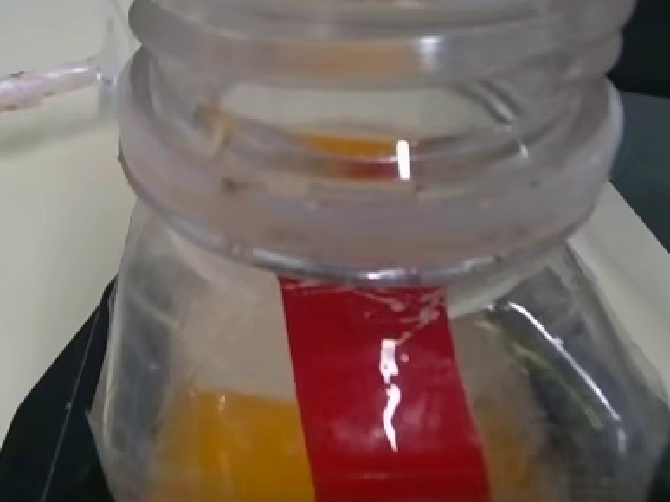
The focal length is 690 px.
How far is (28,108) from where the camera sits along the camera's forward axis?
1.183 ft

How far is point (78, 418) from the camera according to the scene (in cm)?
6.6

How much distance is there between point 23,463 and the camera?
0.203 feet

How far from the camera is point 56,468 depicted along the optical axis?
0.061m

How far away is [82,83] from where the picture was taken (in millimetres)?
347

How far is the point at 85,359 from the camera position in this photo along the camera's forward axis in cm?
7.3

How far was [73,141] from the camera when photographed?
0.339 meters

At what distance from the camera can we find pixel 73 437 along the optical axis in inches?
2.52
